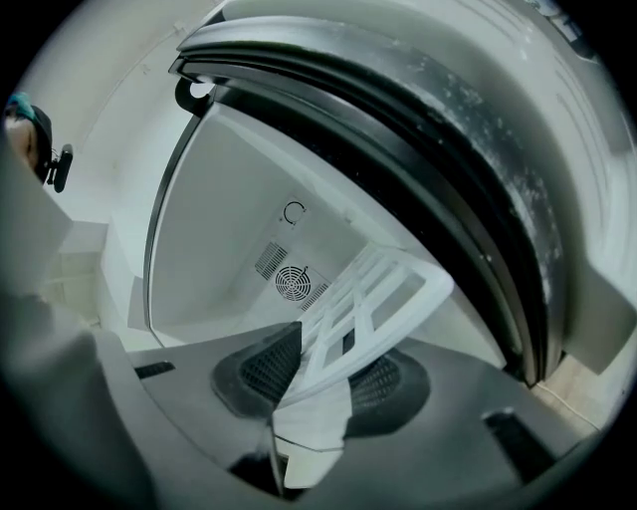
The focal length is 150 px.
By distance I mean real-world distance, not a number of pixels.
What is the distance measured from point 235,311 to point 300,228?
0.275 m

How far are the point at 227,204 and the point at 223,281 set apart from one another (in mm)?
206

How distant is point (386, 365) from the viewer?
0.201 feet

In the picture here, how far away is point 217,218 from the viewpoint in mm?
184

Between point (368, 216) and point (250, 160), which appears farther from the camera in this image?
point (250, 160)

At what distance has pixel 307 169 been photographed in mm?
83

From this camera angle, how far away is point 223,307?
0.330 m

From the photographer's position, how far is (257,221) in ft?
0.901

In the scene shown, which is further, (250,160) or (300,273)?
(300,273)

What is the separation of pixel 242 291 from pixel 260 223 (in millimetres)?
188

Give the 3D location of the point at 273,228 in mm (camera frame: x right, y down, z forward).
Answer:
(-99, -51, 308)

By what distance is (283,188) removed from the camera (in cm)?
26.7

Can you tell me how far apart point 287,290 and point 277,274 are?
0.138 feet

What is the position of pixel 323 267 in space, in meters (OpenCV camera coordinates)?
(0.008, 0.030, 0.306)

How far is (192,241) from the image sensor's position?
0.168m

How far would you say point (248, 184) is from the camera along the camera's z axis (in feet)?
0.619

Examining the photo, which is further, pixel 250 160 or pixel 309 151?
pixel 250 160
